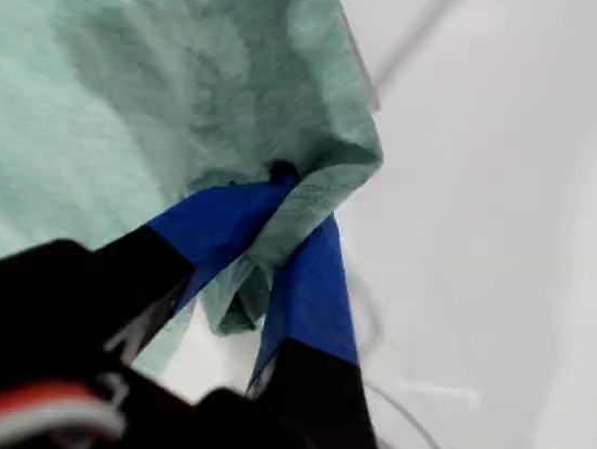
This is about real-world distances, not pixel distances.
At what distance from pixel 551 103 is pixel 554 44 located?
0.018 metres

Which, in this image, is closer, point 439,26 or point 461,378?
point 439,26

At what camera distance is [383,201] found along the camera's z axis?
0.204m

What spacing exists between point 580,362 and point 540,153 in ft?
0.319

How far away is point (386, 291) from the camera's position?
227 millimetres

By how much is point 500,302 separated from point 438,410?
0.074 meters

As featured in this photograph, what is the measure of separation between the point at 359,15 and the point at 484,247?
0.097 meters

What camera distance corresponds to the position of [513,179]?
0.187 meters

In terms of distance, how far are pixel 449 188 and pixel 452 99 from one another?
0.109 ft

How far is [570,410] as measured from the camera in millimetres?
238

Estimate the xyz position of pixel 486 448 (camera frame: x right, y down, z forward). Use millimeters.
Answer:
(91, 109, 265)

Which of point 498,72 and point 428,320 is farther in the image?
point 428,320

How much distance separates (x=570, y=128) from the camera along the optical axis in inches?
6.81

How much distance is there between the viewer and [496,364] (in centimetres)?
23.5

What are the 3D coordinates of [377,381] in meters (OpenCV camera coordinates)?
(0.038, 0.076, 0.260)

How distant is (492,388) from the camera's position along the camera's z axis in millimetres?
243

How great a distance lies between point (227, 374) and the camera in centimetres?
28.7

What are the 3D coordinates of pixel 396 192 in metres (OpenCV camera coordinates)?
(0.037, -0.012, 0.200)

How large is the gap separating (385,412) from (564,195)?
0.143m

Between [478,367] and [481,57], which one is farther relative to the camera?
[478,367]

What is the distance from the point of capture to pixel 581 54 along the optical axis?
0.527 ft
